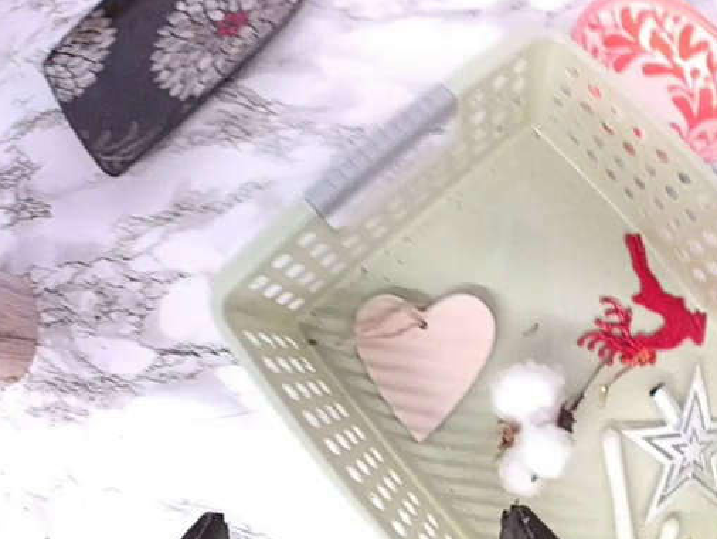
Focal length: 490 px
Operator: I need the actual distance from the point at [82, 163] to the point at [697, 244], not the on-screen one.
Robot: 42.5cm
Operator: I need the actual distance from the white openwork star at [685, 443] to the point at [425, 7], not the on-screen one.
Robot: 32.6cm
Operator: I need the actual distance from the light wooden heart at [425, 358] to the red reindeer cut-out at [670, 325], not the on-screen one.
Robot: 14.3cm
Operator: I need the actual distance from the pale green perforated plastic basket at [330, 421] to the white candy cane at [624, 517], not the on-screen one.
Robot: 16.8cm
